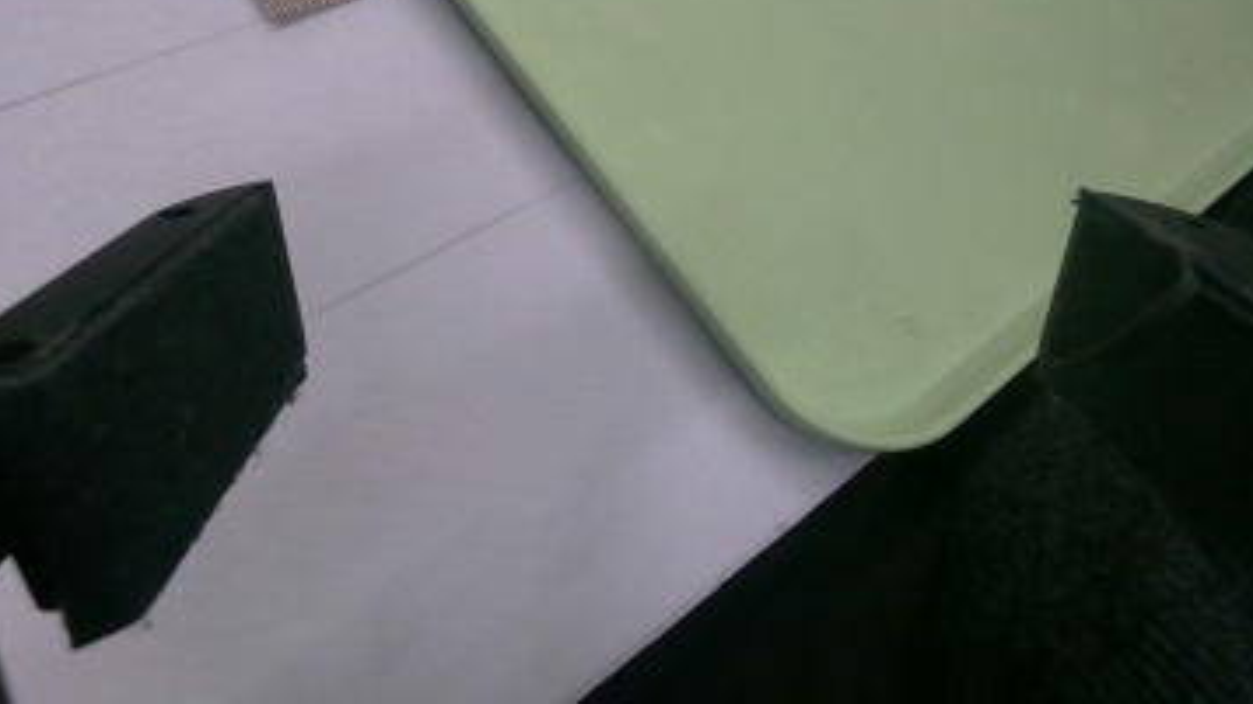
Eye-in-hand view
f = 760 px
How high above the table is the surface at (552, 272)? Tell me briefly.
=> It's 0 mm up.
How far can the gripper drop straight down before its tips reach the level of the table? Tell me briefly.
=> The tips are 85 mm up.
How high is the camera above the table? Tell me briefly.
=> The camera is at 177 mm.
